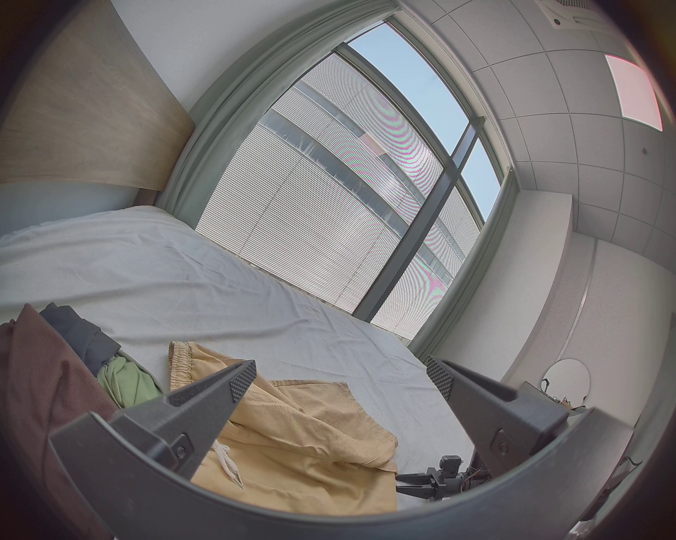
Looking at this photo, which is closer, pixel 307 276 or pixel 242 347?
pixel 242 347

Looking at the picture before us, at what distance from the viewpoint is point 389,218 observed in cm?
141.8

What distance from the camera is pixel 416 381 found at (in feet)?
2.624

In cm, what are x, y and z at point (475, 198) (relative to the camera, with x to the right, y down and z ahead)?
(159.3, -82.5, 170.2)

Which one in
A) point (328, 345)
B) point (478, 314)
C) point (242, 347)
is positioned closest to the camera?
point (242, 347)

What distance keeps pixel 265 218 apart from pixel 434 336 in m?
1.892

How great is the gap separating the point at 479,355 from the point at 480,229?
4.783 feet

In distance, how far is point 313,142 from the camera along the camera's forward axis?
1031 mm

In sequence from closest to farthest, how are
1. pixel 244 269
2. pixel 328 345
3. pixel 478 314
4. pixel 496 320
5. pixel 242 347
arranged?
pixel 242 347 < pixel 328 345 < pixel 244 269 < pixel 496 320 < pixel 478 314

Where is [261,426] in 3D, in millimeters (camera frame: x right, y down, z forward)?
(-107, 223, 197)

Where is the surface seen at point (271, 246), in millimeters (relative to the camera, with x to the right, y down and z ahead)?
(-419, -152, 1120)

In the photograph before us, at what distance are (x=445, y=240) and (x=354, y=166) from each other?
3.713 feet

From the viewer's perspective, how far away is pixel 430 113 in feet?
4.149

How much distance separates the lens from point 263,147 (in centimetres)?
92.8

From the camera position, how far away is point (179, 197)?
72.0 centimetres

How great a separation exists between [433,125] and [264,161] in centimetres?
157.5

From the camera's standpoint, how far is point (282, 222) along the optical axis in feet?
3.646

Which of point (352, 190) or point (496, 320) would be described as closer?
point (352, 190)

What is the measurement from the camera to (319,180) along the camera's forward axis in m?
1.124

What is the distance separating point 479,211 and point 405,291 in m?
1.362

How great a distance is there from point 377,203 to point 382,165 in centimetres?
30.0

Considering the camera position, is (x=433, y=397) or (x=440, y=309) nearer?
(x=433, y=397)

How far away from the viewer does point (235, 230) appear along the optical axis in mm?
1006
